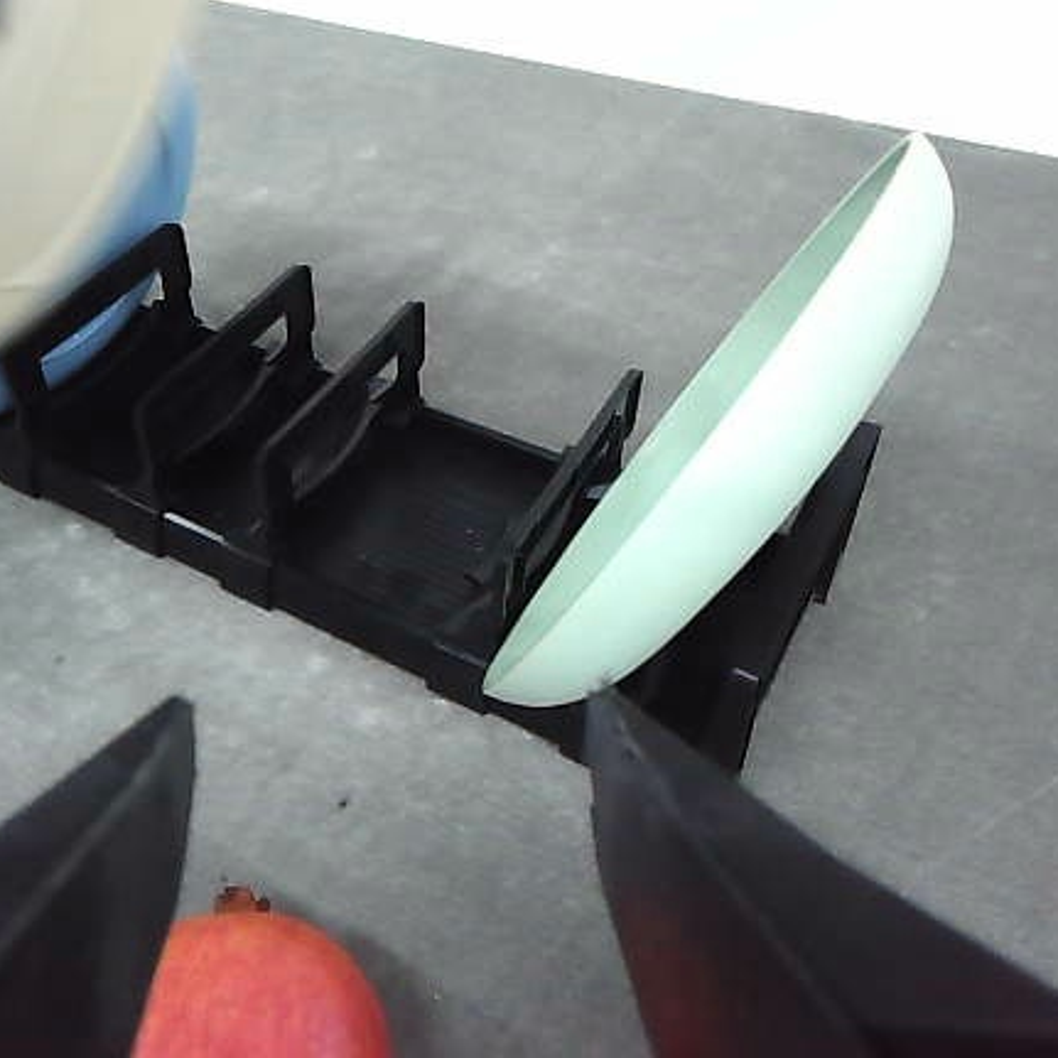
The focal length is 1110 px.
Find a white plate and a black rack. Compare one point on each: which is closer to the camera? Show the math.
White plate: pixel (767, 413), depth ≈ 24.3 cm
Black rack: pixel (352, 506), depth ≈ 45.4 cm
Depths: 24.3 < 45.4
Closer to the camera: white plate
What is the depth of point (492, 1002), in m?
0.318
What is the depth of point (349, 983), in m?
0.267
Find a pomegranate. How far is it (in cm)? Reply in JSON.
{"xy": [254, 983], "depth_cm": 25.6}
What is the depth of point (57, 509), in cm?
47.3
